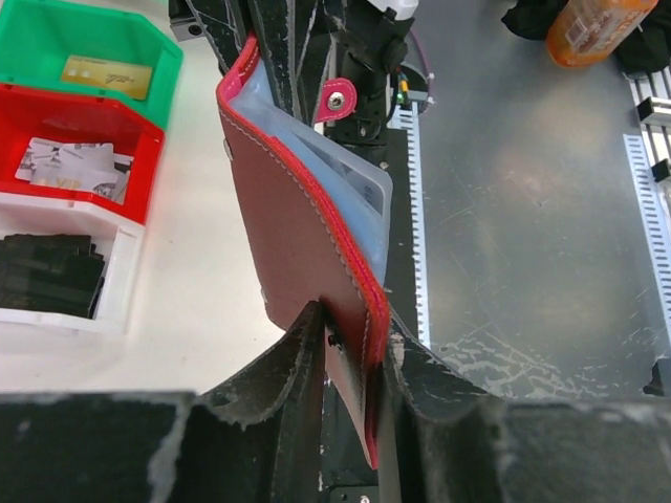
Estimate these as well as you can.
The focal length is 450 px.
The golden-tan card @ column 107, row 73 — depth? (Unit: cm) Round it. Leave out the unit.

58

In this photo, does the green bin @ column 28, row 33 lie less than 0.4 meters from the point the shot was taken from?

no

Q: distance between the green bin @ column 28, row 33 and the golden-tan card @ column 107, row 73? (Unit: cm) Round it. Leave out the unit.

9

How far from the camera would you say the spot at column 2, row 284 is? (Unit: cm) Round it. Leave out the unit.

47

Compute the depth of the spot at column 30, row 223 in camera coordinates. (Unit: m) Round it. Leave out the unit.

0.48

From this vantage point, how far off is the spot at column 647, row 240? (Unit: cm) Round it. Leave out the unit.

63

